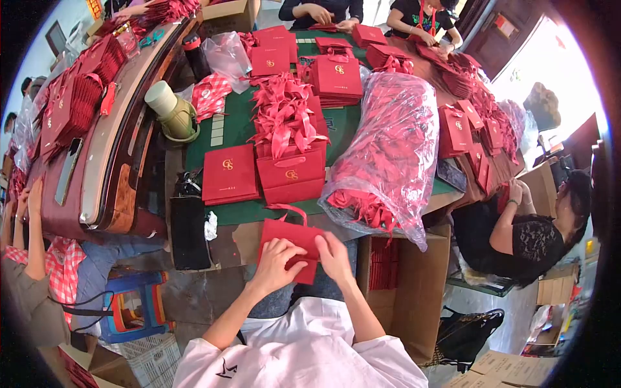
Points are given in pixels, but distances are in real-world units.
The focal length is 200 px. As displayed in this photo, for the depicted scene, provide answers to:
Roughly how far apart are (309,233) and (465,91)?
1.09m

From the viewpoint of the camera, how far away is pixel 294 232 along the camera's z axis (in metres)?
0.46

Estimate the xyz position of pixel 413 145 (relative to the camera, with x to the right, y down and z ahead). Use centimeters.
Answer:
(29.2, -12.4, 45.4)

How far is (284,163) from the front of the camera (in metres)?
0.41

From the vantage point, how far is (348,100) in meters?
0.58

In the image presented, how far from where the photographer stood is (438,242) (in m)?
0.61

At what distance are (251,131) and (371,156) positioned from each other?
344 millimetres

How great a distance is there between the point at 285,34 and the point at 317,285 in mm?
904

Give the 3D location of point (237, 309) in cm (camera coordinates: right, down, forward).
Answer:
(-13.2, 24.1, 34.5)

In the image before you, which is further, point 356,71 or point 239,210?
point 356,71

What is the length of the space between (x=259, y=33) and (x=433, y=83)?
2.812 feet

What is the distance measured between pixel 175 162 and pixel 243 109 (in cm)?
27.1

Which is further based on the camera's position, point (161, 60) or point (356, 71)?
point (356, 71)

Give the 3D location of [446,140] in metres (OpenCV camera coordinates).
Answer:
(0.478, -0.173, 0.516)

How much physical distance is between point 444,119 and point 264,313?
0.80 metres

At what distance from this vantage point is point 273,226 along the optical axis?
458 mm

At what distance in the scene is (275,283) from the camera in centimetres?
37.7

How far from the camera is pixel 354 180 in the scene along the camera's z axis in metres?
0.41

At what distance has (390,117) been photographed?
18.52 inches

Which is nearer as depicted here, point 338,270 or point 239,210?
point 338,270

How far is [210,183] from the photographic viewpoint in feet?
1.52
